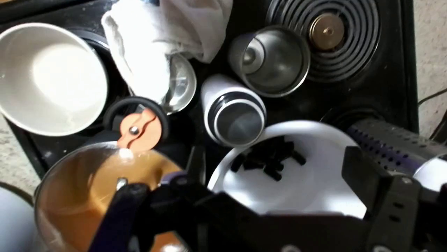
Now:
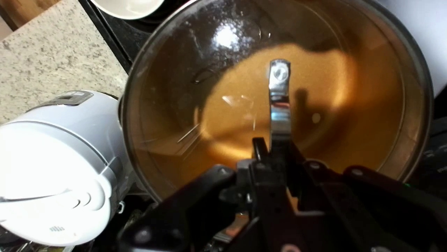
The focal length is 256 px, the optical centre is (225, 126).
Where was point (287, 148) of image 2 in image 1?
on the gripper
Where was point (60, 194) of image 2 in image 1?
out of view
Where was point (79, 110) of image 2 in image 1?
out of view
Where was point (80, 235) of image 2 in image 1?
out of view
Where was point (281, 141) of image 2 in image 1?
moved
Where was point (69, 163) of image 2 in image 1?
out of view
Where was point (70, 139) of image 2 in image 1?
out of view
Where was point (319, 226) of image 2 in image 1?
on the gripper
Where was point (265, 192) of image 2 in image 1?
on the gripper
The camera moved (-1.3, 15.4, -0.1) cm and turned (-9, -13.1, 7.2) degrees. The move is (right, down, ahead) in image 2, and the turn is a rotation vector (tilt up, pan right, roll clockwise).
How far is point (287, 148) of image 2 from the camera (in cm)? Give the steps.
Same point in image 1: it moves with the camera, so can't triangulate
Depth ≈ 14.9 cm
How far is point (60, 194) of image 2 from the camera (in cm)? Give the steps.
Same point in image 1: out of view, so can't triangulate
Depth ≈ 43.5 cm
